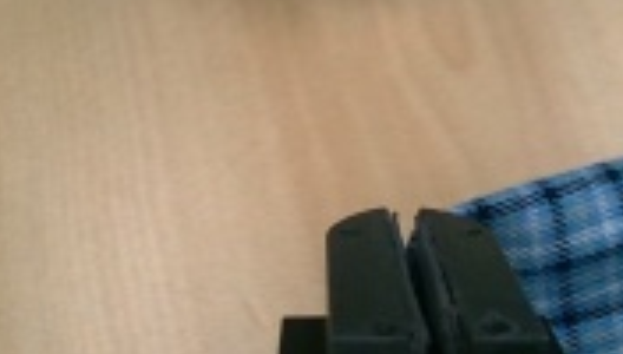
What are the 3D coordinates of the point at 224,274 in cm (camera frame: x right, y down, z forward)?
(-1.7, 2.0, 15.4)

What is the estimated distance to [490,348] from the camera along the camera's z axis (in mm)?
74

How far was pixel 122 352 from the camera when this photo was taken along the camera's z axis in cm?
14.8

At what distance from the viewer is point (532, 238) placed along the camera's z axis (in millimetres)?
143

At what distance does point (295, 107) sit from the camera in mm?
171

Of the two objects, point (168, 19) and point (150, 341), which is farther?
point (168, 19)

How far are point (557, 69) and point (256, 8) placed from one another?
0.071 meters

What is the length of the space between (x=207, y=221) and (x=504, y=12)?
83mm

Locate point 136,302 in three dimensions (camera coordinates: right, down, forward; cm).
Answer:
(-3.5, 2.5, 15.3)

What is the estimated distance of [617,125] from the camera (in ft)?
0.534

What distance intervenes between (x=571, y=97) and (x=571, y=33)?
0.017 meters

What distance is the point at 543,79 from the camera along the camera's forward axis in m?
0.170

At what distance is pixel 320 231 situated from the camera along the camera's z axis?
0.157m

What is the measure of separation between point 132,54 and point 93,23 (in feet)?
0.047

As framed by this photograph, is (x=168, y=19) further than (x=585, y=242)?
Yes

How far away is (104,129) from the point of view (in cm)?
17.3

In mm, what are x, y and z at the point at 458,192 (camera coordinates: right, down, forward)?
(31, 3, 159)

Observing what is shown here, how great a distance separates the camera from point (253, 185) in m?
0.163

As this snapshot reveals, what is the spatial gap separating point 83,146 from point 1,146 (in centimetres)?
1.8

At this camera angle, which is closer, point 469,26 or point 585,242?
point 585,242
